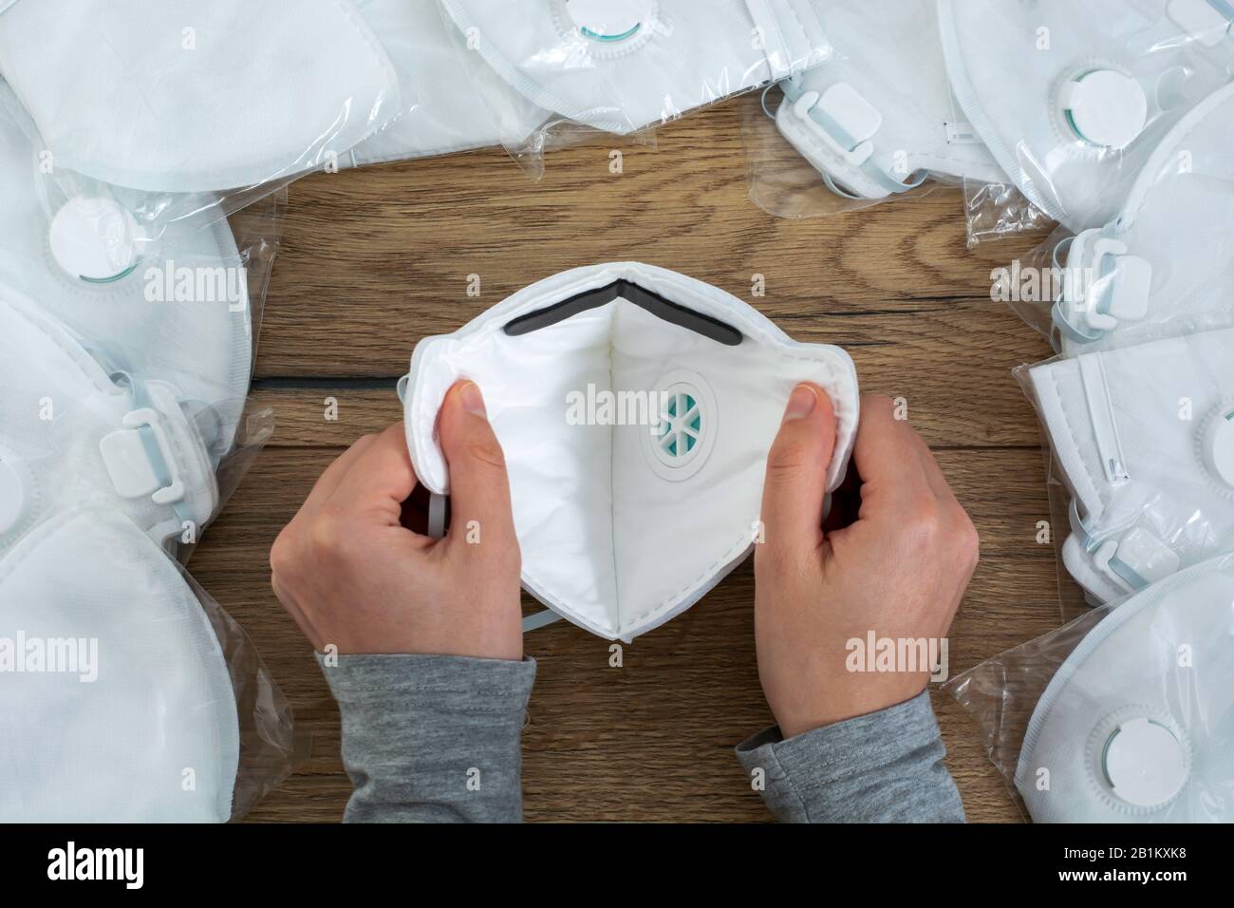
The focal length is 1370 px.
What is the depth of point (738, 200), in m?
0.545
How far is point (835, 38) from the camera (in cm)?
55.8
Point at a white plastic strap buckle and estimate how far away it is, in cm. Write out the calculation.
Position in the image: (1127, 554)
Edge pixels: (1072, 530), (1176, 572)
Span in the image = sqrt((1176 - 1072)**2 + (572 - 530)**2) = 112 px
True span ~ 4.4 cm
Distance = focal length * true span / span in the image = 1370 * 4.4 / 112 = 53.8 cm
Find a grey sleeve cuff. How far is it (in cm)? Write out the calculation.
Position in the image: (858, 768)
Edge pixels: (747, 771), (944, 768)
Span in the image = sqrt((944 - 747)**2 + (771 - 768)**2) = 197 px
True span ~ 7.0 cm
Distance = focal length * true span / span in the image = 1370 * 7.0 / 197 = 48.7 cm
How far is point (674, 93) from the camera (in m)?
0.545
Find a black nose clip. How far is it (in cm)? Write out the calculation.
Position in the image: (633, 298)
Edge pixels: (507, 323), (741, 335)
Span in the image = sqrt((741 - 507)**2 + (335 - 323)**2) = 234 px
True span ~ 8.4 cm
Distance = focal length * true span / span in the image = 1370 * 8.4 / 234 = 49.2 cm
